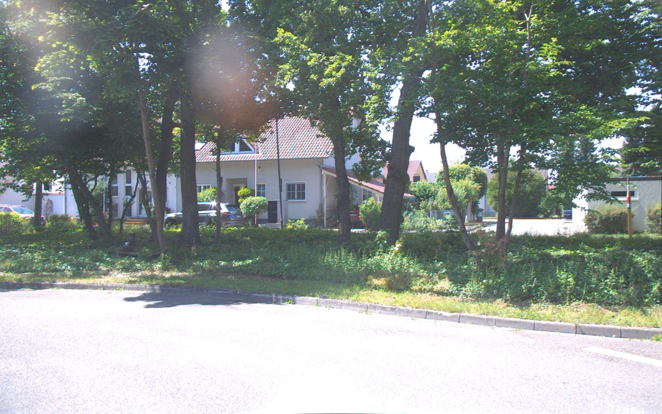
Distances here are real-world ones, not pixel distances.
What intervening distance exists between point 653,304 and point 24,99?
55.0 ft

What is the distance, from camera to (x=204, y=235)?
20497mm

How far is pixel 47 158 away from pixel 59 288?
7182 millimetres

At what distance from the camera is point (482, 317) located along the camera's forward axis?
25.2ft

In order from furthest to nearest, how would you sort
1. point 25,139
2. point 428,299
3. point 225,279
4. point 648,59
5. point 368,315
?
point 25,139 > point 648,59 > point 225,279 > point 428,299 > point 368,315

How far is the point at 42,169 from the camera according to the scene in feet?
69.2

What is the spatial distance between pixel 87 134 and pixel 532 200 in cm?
4545

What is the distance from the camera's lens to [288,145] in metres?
36.3

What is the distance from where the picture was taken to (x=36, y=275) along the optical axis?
1304 cm

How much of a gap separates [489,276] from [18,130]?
16.9 meters

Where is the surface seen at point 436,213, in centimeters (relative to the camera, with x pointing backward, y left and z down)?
(-3663, -661, 64)

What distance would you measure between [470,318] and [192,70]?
818cm

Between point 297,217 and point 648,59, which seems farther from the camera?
point 297,217

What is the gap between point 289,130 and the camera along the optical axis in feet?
125

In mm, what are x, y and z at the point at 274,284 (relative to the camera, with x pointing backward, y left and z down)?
(-10955, 1218, 1509)

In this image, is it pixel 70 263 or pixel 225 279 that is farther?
pixel 70 263

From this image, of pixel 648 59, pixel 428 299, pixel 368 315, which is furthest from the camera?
pixel 648 59

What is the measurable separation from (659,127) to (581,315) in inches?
228

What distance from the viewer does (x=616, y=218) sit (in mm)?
24996

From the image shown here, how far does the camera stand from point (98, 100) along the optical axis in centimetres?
1698

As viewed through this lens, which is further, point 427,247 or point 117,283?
point 427,247

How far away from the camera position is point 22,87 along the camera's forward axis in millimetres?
18267

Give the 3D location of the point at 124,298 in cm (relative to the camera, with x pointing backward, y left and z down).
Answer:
(-1008, 383, 164)
